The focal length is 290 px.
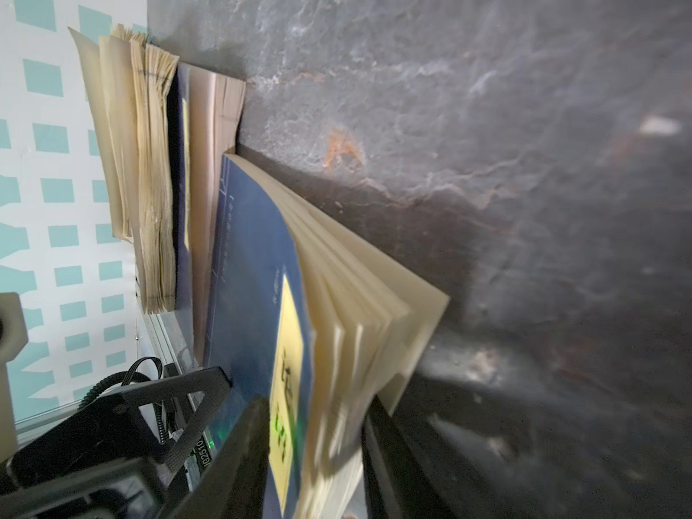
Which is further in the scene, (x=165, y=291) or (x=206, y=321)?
(x=165, y=291)

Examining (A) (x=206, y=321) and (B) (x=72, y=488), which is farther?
(A) (x=206, y=321)

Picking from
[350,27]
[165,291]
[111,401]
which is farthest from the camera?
[165,291]

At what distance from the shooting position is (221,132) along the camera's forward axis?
14.2cm

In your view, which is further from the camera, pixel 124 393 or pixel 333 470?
pixel 124 393

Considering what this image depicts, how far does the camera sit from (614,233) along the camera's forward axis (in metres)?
0.058

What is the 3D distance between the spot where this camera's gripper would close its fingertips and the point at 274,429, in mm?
21

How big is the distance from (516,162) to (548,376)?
44mm

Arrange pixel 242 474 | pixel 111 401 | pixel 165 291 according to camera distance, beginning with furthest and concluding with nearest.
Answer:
pixel 165 291 → pixel 111 401 → pixel 242 474

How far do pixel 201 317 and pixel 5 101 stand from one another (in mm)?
337

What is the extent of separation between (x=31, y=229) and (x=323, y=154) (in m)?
0.449

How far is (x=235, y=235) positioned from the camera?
14.0 cm

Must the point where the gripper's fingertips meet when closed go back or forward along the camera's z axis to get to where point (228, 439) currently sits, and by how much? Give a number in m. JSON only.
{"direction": "back", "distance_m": 0.023}

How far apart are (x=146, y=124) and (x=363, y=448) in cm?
20.7

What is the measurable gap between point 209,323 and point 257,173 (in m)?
0.108

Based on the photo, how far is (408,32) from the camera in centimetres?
7.9

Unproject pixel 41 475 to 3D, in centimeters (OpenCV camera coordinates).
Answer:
(-13.8, 9.2, 12.0)

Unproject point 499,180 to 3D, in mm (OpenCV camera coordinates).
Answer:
(34, -17, 69)

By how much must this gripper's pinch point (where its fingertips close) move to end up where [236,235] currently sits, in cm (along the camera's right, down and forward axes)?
(-4.3, -5.8, 4.3)

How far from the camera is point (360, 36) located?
0.294ft

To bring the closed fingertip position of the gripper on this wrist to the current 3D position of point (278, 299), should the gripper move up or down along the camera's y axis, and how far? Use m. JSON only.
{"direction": "up", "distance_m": 0.033}

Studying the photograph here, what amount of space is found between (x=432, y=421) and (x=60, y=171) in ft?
1.543

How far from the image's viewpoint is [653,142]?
0.053 metres

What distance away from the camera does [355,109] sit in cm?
9.5

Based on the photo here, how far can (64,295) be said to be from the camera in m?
0.385

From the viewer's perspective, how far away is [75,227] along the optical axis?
357mm

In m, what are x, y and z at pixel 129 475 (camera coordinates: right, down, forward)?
(-0.067, 0.062, 0.085)
